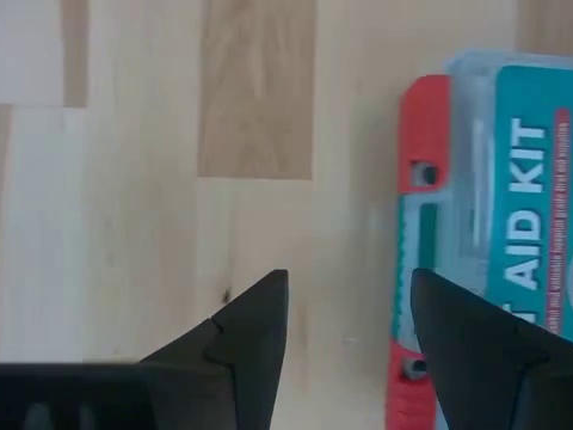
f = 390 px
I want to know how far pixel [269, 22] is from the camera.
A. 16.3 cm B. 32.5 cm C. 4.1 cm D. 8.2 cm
A
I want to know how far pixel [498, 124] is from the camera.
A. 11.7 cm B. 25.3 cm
A
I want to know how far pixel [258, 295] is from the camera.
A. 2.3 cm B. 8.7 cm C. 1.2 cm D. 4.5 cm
B
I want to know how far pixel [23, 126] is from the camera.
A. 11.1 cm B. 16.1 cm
B
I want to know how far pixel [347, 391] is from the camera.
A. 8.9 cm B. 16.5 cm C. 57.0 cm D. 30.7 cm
B
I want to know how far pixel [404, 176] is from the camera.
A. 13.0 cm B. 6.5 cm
A
